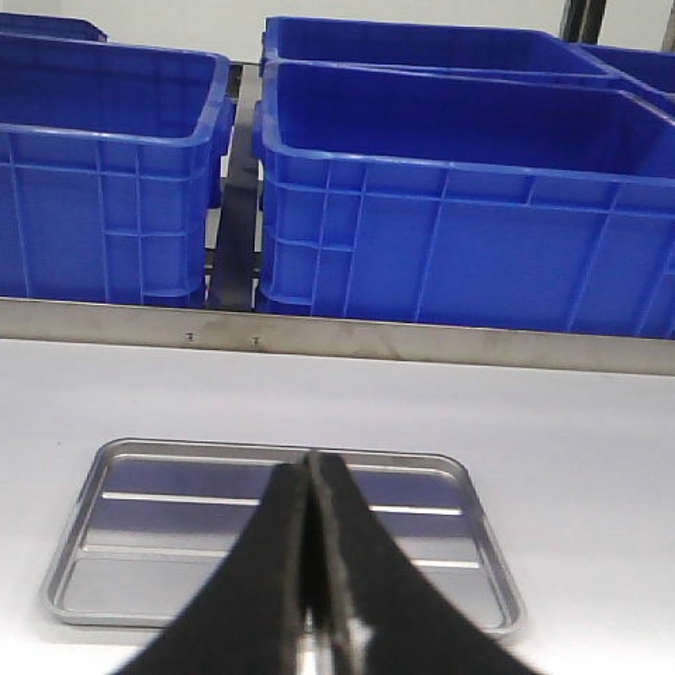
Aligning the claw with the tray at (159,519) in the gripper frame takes 8.3 centimetres to the left and 17.4 centimetres down.
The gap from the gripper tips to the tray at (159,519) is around 30.2 centimetres.
